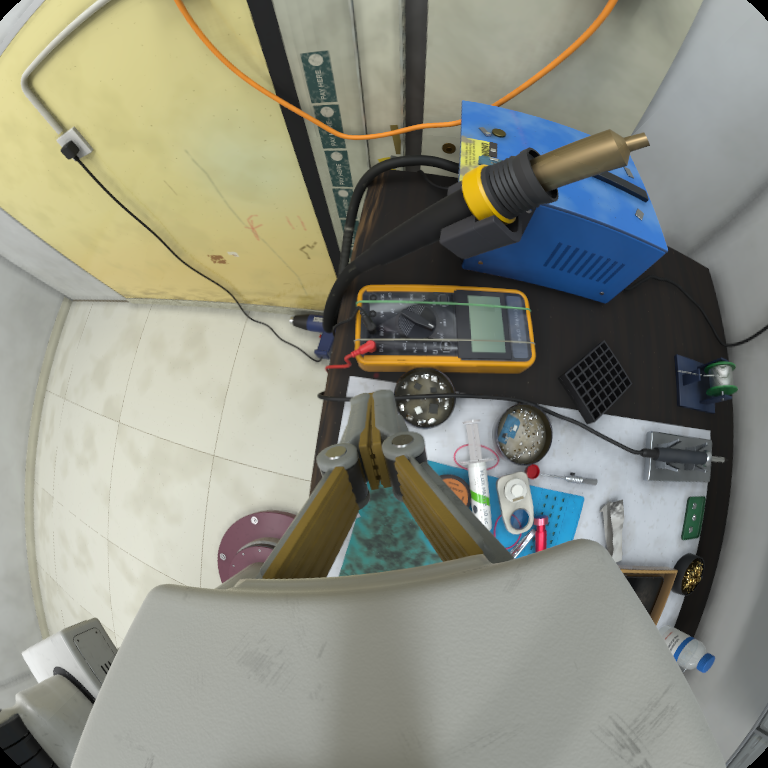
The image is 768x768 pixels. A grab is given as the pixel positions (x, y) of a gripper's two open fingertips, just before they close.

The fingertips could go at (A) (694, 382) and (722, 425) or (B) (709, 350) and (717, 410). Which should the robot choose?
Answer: B

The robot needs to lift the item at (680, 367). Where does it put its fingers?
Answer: [[711, 353], [716, 406]]

